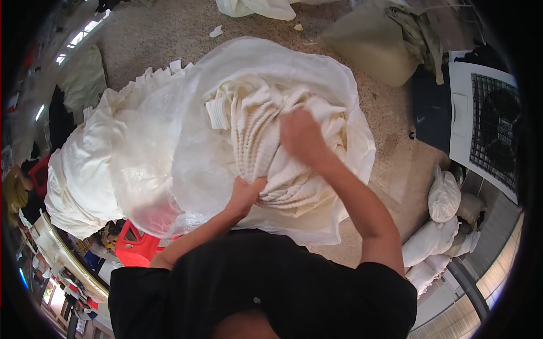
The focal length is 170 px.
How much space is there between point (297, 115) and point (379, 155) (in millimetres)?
1164

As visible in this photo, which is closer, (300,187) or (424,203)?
(300,187)

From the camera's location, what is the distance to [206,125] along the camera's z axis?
425 millimetres

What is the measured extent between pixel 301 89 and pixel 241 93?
0.150 metres

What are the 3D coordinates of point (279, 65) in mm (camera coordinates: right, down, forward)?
(36, -255, 368)

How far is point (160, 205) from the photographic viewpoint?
1.357 ft

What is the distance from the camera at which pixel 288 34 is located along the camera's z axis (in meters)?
0.765

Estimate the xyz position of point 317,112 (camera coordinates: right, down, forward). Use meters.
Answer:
(0.116, -0.127, 0.363)

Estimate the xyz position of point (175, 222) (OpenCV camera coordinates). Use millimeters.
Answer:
(-230, 137, 387)

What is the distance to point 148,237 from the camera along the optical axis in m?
0.769

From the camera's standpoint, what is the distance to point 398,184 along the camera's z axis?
1210 mm

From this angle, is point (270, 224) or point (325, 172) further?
point (270, 224)

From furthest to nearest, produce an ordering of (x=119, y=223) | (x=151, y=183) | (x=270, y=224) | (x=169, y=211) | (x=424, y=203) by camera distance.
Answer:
(x=424, y=203) > (x=119, y=223) > (x=270, y=224) > (x=169, y=211) > (x=151, y=183)

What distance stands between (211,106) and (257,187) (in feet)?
0.728

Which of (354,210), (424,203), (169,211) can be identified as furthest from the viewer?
(424,203)

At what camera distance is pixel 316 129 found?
0.299 metres

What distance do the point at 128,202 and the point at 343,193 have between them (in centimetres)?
50.2

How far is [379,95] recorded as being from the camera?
0.925 metres

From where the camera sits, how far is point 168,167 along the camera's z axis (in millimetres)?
389

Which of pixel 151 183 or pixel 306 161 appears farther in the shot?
pixel 151 183

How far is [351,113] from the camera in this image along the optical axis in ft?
1.235

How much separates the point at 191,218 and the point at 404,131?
1508mm

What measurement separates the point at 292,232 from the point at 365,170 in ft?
0.950
